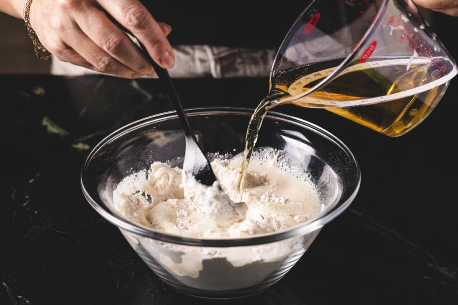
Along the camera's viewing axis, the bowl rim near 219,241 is 54.7cm out.
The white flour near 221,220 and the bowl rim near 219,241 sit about 9.0cm from each other.
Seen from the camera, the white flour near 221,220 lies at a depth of 63.7cm.
